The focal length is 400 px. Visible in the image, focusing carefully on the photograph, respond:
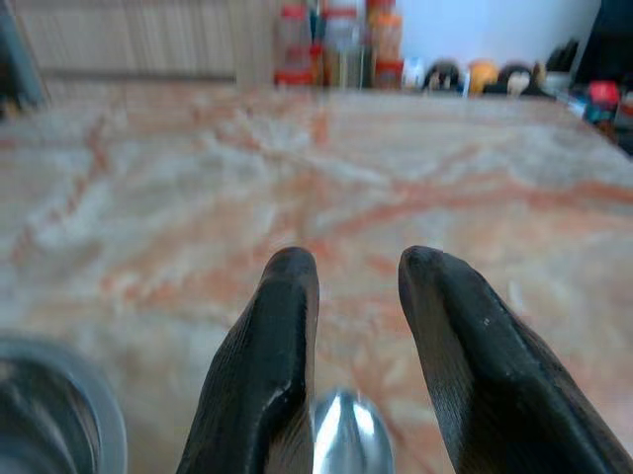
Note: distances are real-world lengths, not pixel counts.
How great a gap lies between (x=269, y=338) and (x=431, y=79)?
1.201m

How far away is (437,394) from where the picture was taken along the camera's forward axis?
8.1 centimetres

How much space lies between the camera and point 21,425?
0.146m

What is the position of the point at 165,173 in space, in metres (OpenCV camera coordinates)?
(-0.149, -0.062, 0.392)

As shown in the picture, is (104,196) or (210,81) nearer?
(104,196)

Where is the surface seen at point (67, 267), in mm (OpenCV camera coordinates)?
(-168, 21, 268)

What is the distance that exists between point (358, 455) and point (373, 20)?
1.137 metres

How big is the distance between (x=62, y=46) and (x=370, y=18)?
2.517ft

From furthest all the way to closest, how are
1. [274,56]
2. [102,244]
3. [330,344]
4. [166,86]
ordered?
[274,56] > [166,86] > [102,244] > [330,344]

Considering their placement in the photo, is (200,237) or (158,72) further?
(158,72)

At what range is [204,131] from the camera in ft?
1.622

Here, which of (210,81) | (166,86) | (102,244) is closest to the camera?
(102,244)

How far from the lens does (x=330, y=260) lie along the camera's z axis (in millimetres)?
267

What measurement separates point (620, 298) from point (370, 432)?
0.584 feet

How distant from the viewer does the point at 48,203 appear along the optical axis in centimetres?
34.5

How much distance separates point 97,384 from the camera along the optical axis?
136mm

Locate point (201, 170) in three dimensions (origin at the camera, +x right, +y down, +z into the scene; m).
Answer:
(-0.115, -0.065, 0.397)

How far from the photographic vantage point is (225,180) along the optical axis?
37.6 cm

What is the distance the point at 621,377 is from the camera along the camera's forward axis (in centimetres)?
18.9

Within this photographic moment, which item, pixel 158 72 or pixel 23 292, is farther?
pixel 158 72

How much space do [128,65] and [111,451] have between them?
0.917 metres

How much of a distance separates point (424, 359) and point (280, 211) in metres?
0.243

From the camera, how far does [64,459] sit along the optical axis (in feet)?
0.472
